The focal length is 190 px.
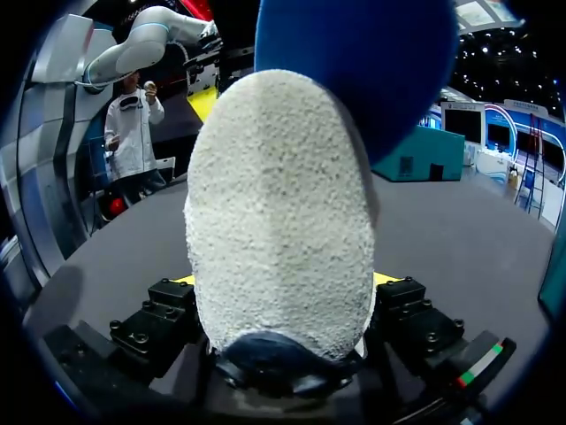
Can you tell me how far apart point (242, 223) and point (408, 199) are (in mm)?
335

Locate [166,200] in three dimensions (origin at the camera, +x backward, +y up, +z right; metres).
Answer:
(-0.350, 0.007, -0.262)

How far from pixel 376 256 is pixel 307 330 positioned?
14.5 cm

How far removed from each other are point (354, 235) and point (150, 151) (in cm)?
160.1

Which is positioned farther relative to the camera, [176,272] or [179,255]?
[179,255]

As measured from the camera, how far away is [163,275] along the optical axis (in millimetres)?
144

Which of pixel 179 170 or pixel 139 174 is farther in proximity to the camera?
pixel 179 170

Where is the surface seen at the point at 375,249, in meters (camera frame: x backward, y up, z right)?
(-0.175, -0.047, 0.091)

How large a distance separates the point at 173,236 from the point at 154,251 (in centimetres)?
3.6

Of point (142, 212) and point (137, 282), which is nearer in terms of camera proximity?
point (137, 282)

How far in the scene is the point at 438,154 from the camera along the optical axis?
0.36 meters

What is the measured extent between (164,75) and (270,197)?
3.87 meters

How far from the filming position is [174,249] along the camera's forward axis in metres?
0.19

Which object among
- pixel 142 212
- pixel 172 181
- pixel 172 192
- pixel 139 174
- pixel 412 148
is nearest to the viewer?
pixel 142 212

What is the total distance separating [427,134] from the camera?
336 millimetres

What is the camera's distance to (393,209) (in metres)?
0.26

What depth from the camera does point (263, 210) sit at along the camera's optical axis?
47 mm

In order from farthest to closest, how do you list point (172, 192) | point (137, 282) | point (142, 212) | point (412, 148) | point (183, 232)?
point (172, 192) > point (412, 148) > point (142, 212) > point (183, 232) > point (137, 282)

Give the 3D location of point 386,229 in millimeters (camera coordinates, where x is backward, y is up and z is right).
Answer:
(-207, -32, 122)

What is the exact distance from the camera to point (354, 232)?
1.90 inches

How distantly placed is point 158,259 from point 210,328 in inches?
6.55

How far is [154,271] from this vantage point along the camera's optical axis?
0.15 m

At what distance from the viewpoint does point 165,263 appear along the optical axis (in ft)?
0.53
